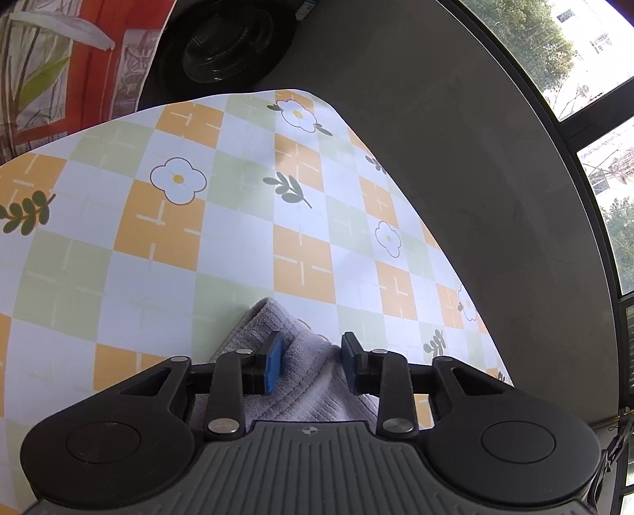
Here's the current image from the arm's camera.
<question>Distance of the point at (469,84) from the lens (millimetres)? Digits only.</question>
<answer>660</answer>
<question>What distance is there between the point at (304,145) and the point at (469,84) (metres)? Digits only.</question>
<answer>0.735</answer>
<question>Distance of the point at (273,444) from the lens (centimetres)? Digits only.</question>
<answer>5.4</answer>
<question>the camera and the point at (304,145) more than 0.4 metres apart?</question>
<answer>no</answer>
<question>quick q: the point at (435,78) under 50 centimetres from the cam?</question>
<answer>no</answer>
